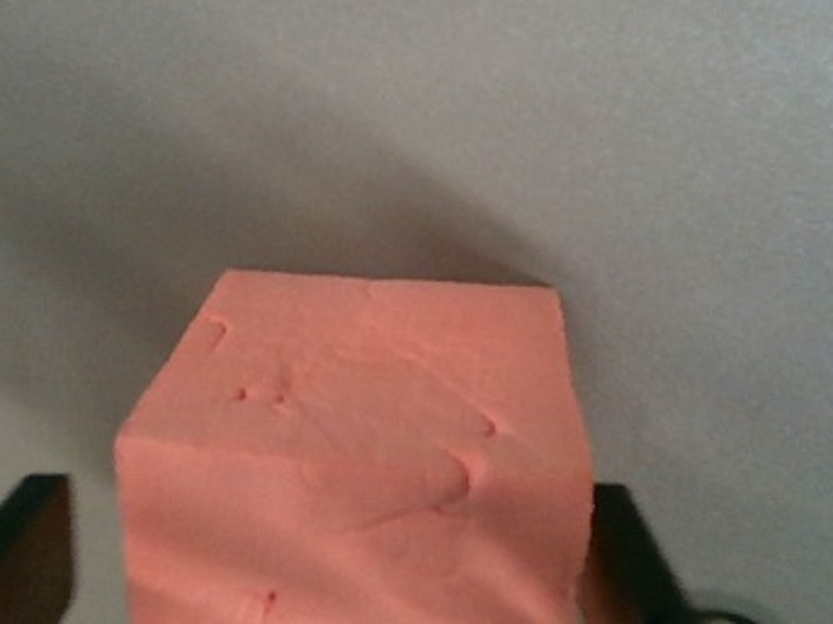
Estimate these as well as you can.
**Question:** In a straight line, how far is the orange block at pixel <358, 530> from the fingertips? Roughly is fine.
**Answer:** 5 cm

